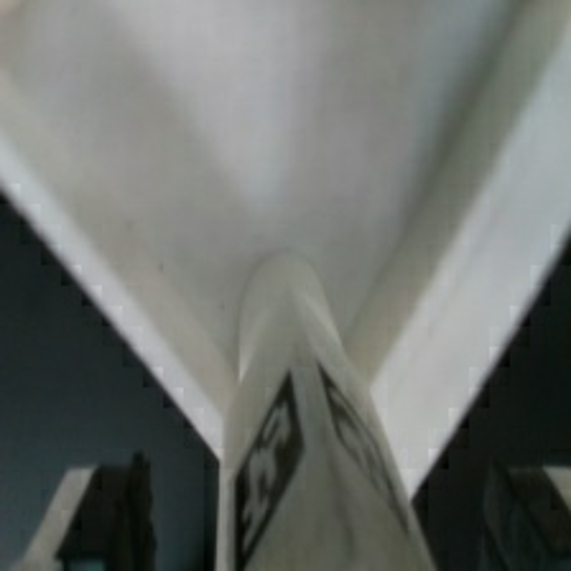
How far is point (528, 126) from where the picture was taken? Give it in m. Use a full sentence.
The camera depth at point (528, 126) is 0.123m.
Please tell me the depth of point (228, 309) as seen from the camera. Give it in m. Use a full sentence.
From the lens, point (228, 309) is about 0.144m away.
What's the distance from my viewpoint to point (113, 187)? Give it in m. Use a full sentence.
The range from the camera to point (113, 187) is 0.133m.
